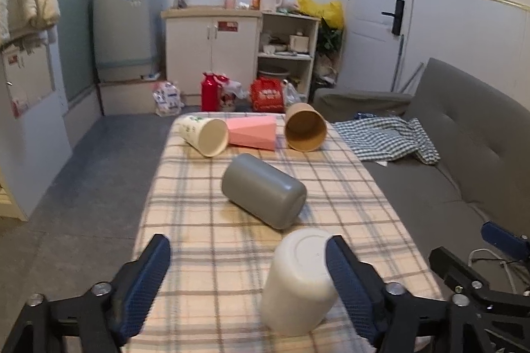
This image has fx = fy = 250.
Input: If this photo were printed on thin paper and held up to a light, would the brown cup at (305, 127) look to the right or left of the white cup at (207, 135) when seen from the back?
Output: left
Input: If you number the objects in this photo along a horizontal line so that the brown cup at (305, 127) gets a smaller number than the white cup at (207, 135), do you start counting from the left or right?
Output: right
